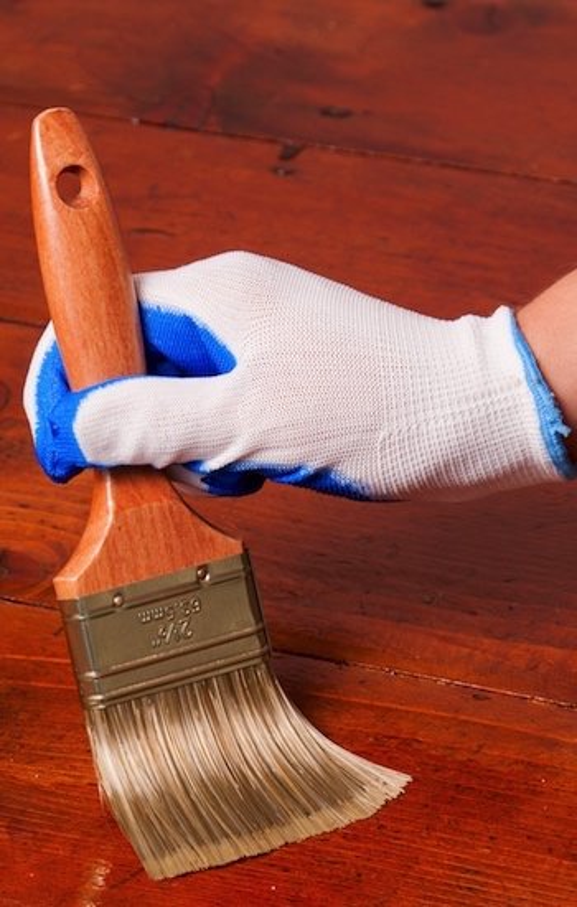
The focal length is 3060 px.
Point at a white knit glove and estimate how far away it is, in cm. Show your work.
Position in the image: (302, 391)
Opposite edges: (30, 376), (554, 411)
Apparent size = √((554 - 30)² + (411 - 376)²) = 525 px
Real size ≈ 17.1 cm
Distance from the camera = focal length · real size / apparent size = 3060 · 17.1 / 525 = 99.7 cm
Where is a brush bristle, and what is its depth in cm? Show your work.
Position in the image: (226, 772)
Opposite edges: (98, 766), (404, 782)
Apparent size = √((404 - 98)² + (782 - 766)²) = 306 px
Real size ≈ 10.0 cm
Distance from the camera = focal length · real size / apparent size = 3060 · 10.0 / 306 = 100.0 cm
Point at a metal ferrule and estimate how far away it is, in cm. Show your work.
Position in the image: (165, 632)
Opposite edges: (73, 660), (259, 604)
Apparent size = √((259 - 73)² + (660 - 604)²) = 194 px
Real size ≈ 6.3 cm
Distance from the camera = focal length · real size / apparent size = 3060 · 6.3 / 194 = 99.4 cm
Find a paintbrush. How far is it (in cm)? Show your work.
Position in the image: (170, 597)
Opposite edges: (38, 122), (243, 855)
Apparent size = √((243 - 38)² + (855 - 122)²) = 761 px
Real size ≈ 24.6 cm
Distance from the camera = focal length · real size / apparent size = 3060 · 24.6 / 761 = 98.9 cm
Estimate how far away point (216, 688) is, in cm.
100.6
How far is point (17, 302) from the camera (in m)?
1.24
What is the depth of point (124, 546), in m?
0.99
